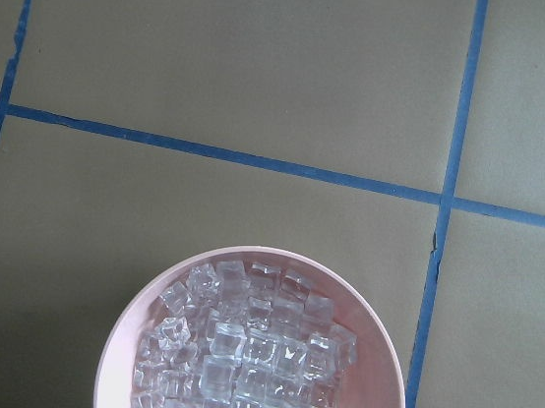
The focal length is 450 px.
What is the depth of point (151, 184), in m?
0.40
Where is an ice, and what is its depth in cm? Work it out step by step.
Pixel: (228, 341)
Endpoints: (224, 357), (234, 324)
Size in the image = √((234 − 224)² + (357 − 324)²) = 34 px
Real size ≈ 2.5 cm
Distance = focal length × real size ÷ size in the image = 450 × 2.5 ÷ 34 = 33.1 cm
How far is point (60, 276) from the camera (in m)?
0.40
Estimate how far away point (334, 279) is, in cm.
30.3
